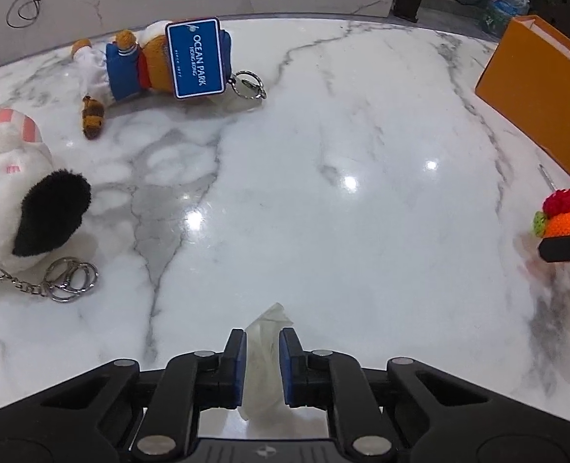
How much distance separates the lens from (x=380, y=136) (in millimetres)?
303

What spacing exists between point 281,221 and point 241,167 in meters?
0.053

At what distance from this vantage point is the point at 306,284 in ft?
0.692

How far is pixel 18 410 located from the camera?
0.057m

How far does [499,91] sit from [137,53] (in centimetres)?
39.5

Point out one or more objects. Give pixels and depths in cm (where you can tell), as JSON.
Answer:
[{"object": "marble table", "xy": [362, 237], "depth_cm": 23.7}, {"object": "translucent soft case", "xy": [264, 354]}]

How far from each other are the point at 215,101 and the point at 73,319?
0.207 m

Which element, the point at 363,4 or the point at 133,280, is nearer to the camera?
the point at 133,280

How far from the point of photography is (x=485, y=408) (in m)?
0.064

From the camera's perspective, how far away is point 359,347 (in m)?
0.193

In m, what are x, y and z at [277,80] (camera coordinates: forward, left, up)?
(0.330, 0.006, 0.144)

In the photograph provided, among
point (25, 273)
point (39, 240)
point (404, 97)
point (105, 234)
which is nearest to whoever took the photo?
point (39, 240)

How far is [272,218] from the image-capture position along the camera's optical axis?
23.4cm

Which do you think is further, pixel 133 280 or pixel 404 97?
pixel 404 97

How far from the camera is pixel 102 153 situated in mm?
245

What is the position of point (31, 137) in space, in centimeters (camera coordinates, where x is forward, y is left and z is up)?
(18.4, 15.5, 6.1)

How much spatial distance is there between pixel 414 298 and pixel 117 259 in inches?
7.15

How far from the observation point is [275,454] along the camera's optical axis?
0.188ft
